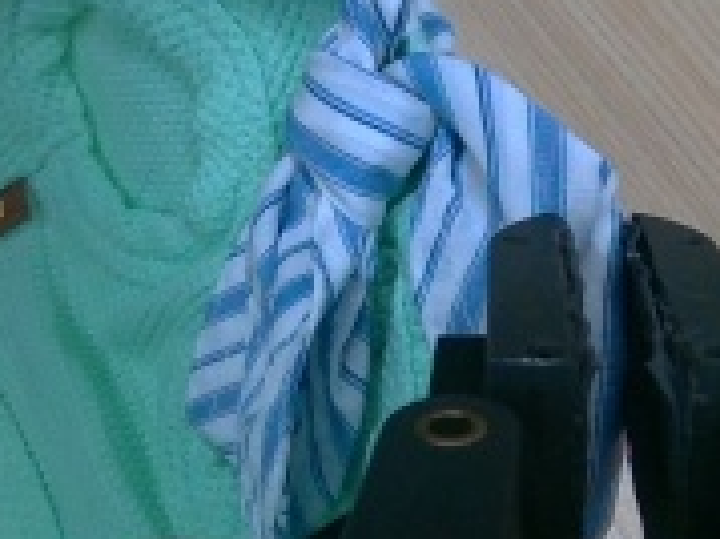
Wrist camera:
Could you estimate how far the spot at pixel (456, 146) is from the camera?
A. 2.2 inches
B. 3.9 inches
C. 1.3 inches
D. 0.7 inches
B
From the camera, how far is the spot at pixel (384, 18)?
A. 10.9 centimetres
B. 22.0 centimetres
A
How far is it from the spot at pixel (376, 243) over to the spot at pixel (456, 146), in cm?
1.7 centimetres
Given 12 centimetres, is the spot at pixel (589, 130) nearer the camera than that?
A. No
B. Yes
A
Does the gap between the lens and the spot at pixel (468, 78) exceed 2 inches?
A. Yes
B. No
A
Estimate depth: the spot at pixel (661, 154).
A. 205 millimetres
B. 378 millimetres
A
